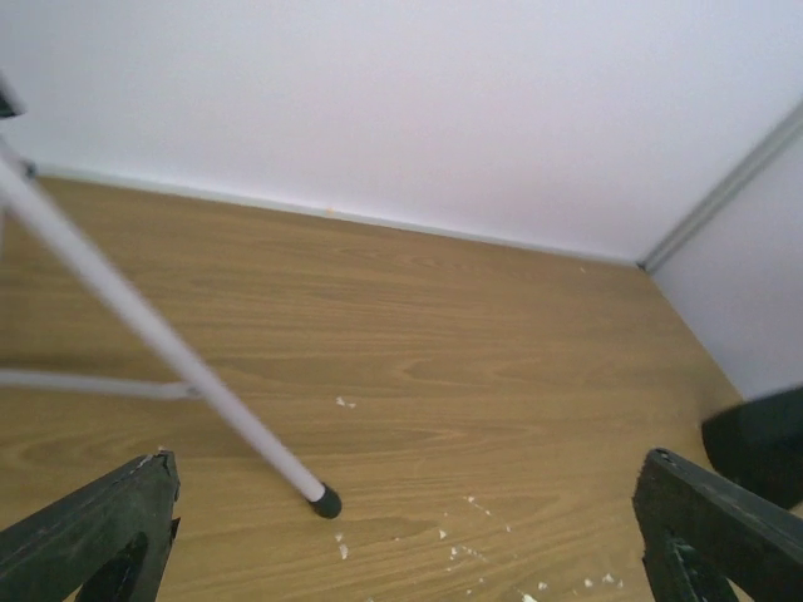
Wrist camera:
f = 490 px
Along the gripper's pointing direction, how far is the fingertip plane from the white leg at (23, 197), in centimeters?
12.6
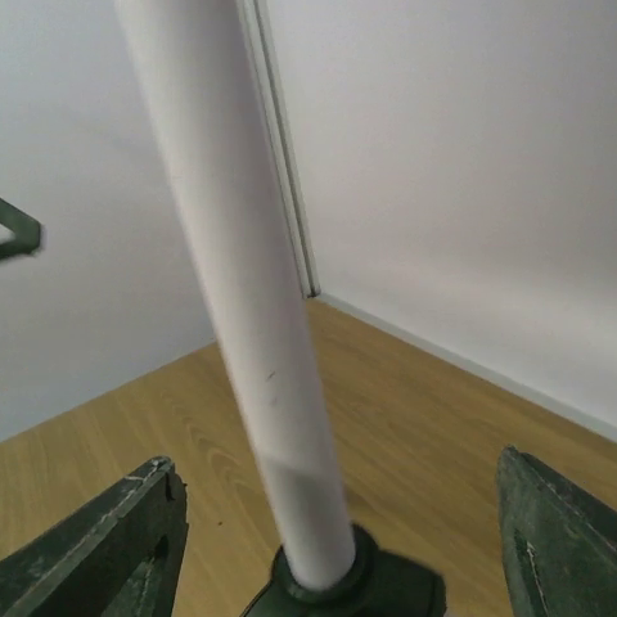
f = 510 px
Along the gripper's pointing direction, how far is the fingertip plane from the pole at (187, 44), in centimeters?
1.6
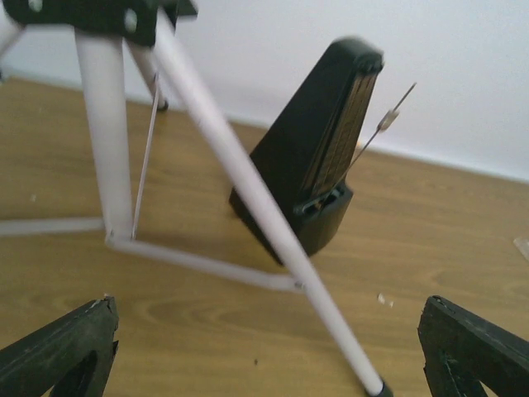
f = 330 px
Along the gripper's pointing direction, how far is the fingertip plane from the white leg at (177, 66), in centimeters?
7.3
